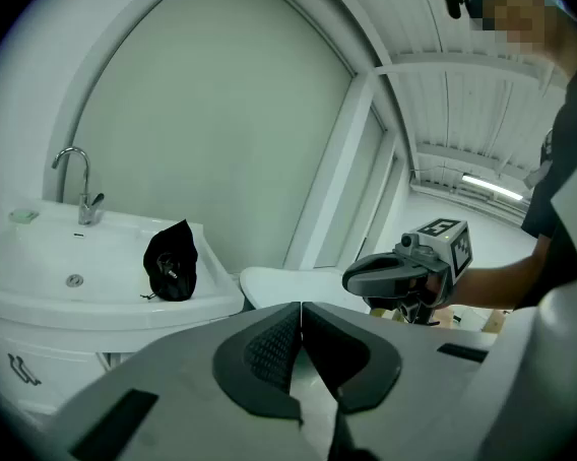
For this image, determine the depth of the spot at pixel column 275, row 125.
Answer:
Roughly 84.7 centimetres from the viewpoint.
In this picture, how far from the camera is the spot at pixel column 313, row 216?
Answer:
I'd estimate 119.4 centimetres.
At what distance from the camera does the spot at pixel column 317, row 171 appear?
Answer:
Approximately 119.8 centimetres.
Which is closest to the camera between the spot at pixel column 436, row 200 and the spot at pixel column 205, row 174?
Answer:
I'd say the spot at pixel column 205, row 174.
Need depth of the spot at pixel column 375, row 206 from the camera.
Answer:
I'd estimate 174.5 centimetres.
How far back from the lens is the spot at pixel column 385, row 141?
Answer:
164.8 centimetres.
